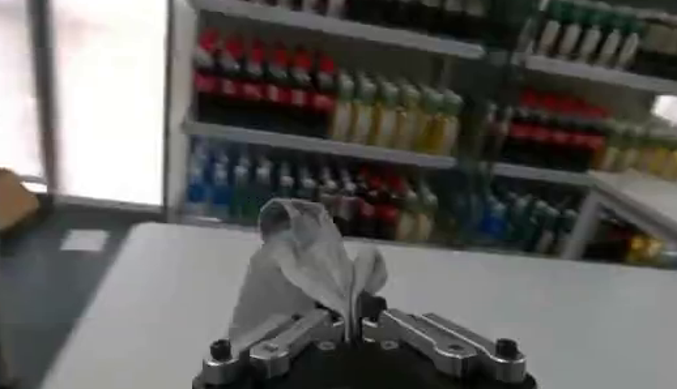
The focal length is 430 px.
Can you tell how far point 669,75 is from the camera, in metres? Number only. 1.55
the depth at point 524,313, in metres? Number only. 0.58
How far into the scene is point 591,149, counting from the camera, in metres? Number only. 1.56
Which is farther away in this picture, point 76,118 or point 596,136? point 76,118
